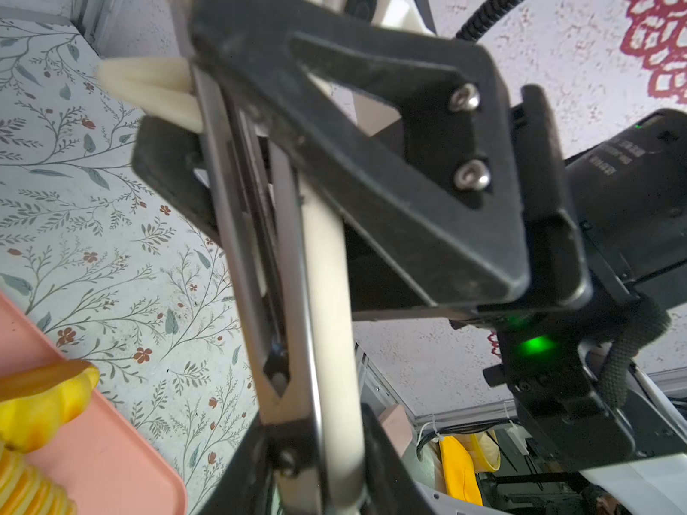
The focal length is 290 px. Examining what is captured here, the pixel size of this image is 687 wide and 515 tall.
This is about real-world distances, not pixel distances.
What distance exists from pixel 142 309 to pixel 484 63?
0.406 meters

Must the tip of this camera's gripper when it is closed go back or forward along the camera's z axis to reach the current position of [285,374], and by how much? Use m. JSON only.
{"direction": "back", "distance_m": 0.020}

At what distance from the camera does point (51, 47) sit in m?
0.384

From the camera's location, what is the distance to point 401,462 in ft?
0.229

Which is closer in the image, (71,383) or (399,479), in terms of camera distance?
(399,479)

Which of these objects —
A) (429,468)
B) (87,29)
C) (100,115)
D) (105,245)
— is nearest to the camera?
(105,245)

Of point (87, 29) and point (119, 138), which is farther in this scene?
point (87, 29)

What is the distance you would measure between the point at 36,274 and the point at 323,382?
1.238ft

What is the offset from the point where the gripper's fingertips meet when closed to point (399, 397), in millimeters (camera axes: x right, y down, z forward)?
(138, 263, 611)

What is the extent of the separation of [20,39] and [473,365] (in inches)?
35.57

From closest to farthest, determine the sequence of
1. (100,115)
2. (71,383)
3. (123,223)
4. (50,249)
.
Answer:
(71,383) → (50,249) → (123,223) → (100,115)

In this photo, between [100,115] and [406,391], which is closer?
[100,115]

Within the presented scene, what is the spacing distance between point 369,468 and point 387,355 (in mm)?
612

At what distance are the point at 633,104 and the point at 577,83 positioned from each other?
0.069m

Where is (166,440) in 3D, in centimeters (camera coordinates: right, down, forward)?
(-19.8, 19.3, 30.6)

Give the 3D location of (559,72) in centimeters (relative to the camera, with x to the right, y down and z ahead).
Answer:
(26.7, -21.6, 38.3)

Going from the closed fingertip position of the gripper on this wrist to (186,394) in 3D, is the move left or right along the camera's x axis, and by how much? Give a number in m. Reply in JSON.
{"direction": "left", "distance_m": 0.185}

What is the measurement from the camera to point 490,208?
6.7 cm

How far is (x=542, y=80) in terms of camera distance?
0.390 meters

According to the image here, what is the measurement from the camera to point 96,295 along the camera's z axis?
1.010 feet

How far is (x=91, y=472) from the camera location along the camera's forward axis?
248mm

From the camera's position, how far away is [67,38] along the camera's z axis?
41.0cm

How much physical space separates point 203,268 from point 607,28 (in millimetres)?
589

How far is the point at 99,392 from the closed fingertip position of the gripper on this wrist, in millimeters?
300

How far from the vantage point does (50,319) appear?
0.880ft

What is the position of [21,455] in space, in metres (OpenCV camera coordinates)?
(-0.235, 0.136, 0.189)

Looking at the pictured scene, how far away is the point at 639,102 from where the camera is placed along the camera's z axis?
38.4 cm
